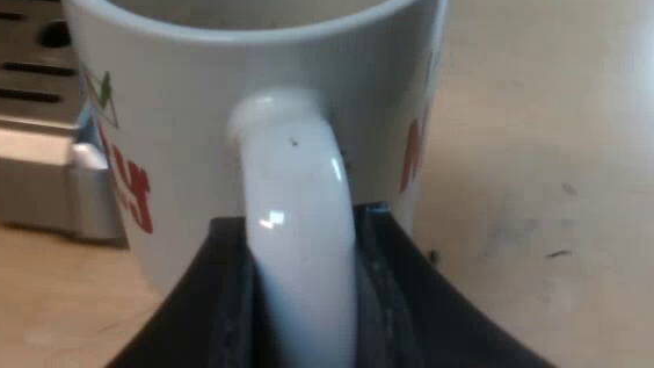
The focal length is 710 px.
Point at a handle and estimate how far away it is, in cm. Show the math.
Location: (297, 194)
Edge pixels: (247, 238), (351, 222)
Apparent size = √((351 − 247)² + (238 − 222)²) = 105 px
Actual size ≈ 1.5 cm
Distance from the camera = focal length × actual size / apparent size = 710 × 1.5 / 105 = 10.1 cm
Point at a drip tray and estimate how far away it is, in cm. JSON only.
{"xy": [6, 150], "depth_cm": 28.0}
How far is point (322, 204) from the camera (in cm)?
10.2
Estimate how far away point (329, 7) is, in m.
0.187
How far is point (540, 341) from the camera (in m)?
0.279
